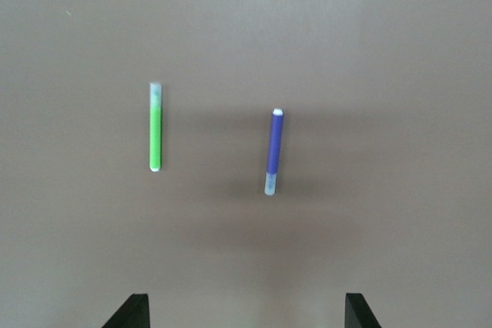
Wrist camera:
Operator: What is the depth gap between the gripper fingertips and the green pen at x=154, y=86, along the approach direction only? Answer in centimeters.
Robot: 32.1 cm forward.
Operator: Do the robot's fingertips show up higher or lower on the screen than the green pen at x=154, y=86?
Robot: Lower.
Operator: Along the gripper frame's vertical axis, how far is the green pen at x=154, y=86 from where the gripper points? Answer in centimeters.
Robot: 16.1 cm up.
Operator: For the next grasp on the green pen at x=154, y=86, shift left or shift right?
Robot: Left.
